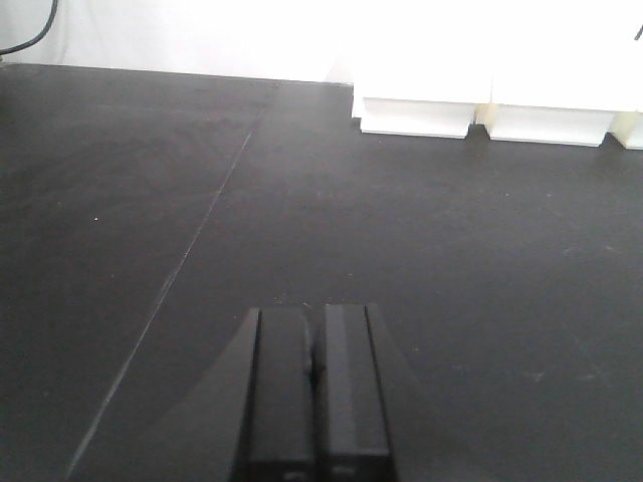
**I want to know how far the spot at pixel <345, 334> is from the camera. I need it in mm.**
About 100 mm.

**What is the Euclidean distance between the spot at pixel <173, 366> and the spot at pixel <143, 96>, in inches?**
About 19.6 in.

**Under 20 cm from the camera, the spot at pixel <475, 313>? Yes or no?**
No.

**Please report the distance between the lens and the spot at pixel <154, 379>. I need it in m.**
About 0.288 m.

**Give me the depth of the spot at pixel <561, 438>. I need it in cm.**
About 26.6 cm.

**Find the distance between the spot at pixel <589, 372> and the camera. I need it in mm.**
About 305 mm.

